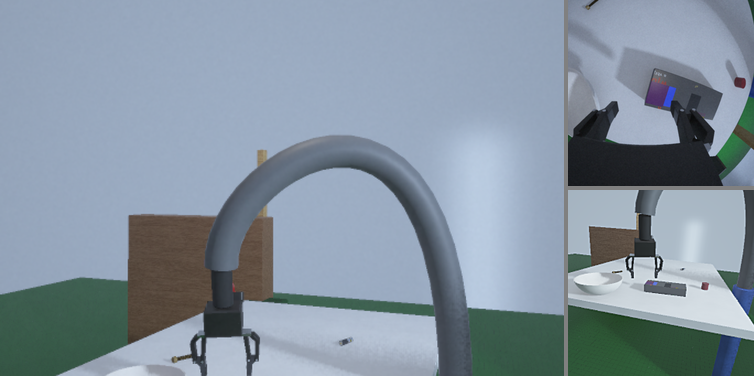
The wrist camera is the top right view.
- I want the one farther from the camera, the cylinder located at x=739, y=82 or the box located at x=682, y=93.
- The cylinder.
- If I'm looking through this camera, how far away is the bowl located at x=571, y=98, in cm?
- Roughly 15.4 centimeters.
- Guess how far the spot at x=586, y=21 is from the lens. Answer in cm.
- Roughly 12.4 centimeters.
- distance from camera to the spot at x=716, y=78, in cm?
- Roughly 20.5 centimeters.
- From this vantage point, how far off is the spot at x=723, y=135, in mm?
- Roughly 258 millimeters.
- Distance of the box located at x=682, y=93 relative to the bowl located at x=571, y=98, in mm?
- Roughly 265 millimeters.
